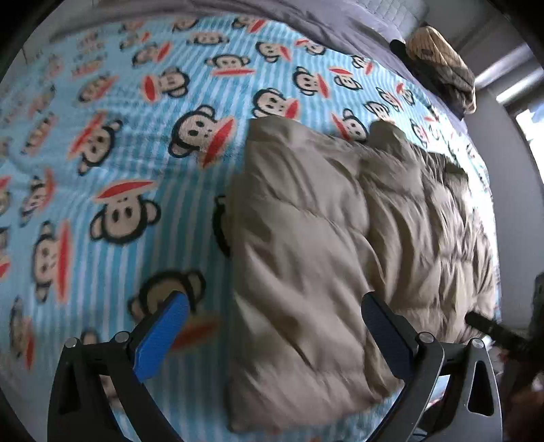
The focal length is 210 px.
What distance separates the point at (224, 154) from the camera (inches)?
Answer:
8.7 inches
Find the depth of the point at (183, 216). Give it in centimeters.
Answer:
18.9 centimeters
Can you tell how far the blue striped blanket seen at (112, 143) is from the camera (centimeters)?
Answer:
17.6 centimeters
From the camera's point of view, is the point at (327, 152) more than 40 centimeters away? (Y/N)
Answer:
N
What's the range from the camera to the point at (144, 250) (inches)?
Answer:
6.6 inches
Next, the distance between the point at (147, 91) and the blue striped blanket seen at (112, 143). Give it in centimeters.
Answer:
9.2 centimeters
